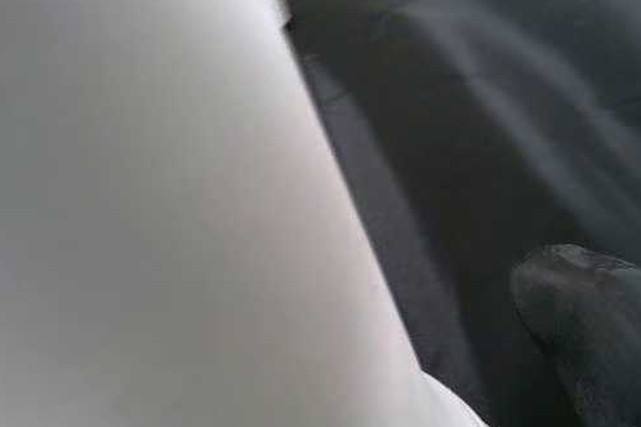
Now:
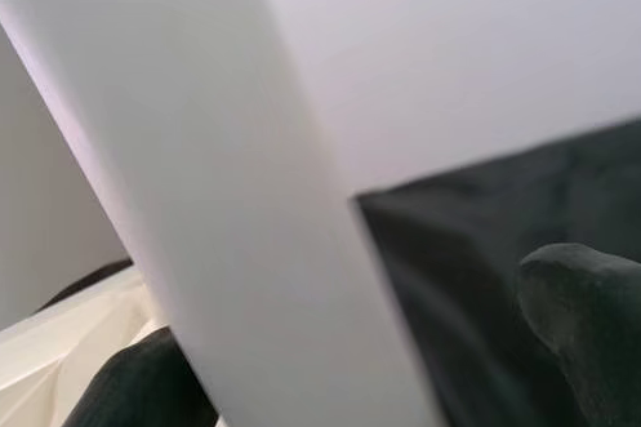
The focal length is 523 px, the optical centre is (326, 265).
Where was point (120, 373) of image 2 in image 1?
on the gripper
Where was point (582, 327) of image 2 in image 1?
on the gripper
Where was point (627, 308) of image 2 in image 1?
on the gripper
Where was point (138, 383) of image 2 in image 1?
on the gripper
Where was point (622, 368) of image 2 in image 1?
on the gripper
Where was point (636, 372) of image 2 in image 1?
on the gripper
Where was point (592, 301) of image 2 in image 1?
on the gripper
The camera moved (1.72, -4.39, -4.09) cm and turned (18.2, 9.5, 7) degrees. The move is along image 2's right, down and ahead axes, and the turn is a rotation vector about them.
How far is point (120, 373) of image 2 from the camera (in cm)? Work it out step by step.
In image 1: it moves with the camera, so can't triangulate
Depth ≈ 7.3 cm
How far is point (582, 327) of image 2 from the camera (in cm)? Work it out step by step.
In image 1: it moves with the camera, so can't triangulate
Depth ≈ 8.0 cm
